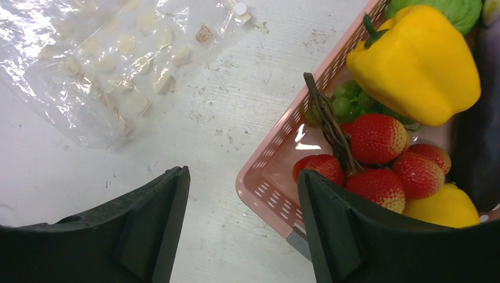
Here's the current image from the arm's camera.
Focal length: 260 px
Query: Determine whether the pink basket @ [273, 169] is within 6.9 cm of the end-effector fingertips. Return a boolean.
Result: False
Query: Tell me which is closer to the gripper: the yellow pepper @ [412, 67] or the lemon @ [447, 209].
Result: The yellow pepper
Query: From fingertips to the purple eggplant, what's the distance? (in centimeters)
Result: 20.7 cm
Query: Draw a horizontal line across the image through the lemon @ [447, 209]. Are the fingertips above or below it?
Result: Above
